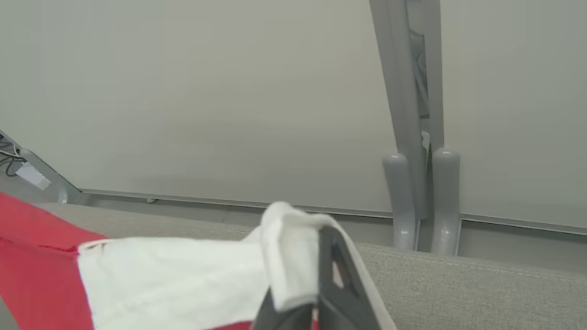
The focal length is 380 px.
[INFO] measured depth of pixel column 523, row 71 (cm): 41
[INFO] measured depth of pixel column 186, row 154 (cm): 76
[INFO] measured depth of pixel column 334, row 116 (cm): 55
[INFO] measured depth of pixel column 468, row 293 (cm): 28
